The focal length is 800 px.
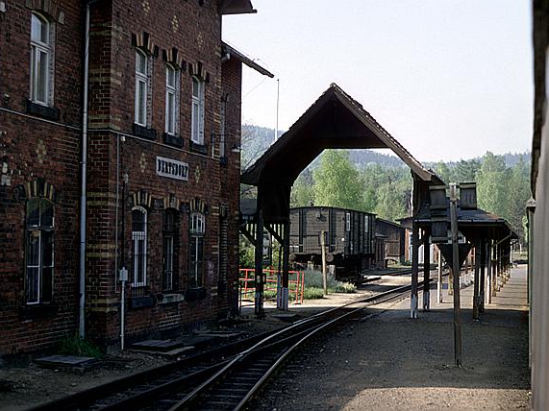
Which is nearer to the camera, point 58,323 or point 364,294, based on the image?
point 58,323

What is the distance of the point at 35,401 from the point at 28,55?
5.58 meters

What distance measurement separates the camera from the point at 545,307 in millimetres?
3637

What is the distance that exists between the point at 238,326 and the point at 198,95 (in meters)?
5.83

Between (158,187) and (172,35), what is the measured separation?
3.31 metres

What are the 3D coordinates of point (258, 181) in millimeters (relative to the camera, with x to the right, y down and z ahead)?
(-476, -686, 23341)

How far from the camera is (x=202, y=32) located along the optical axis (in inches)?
728

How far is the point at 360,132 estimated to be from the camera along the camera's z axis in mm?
23752

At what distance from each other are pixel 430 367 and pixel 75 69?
318 inches

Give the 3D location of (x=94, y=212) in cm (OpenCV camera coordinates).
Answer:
(-321, 13, 1429)

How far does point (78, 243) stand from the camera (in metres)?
14.1

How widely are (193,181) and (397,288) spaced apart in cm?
2348

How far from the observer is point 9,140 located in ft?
39.5

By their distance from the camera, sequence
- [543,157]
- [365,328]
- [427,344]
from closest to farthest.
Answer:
[543,157]
[427,344]
[365,328]

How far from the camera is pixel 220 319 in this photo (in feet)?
66.7

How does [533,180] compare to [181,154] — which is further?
[181,154]

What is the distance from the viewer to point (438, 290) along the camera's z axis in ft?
101

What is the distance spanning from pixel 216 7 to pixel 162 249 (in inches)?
250

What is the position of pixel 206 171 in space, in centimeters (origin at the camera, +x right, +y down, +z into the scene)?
(-160, -80, 1879)

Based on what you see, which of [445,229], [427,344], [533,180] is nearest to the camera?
[533,180]

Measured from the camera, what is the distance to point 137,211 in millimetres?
15530

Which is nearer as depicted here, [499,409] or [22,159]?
[499,409]
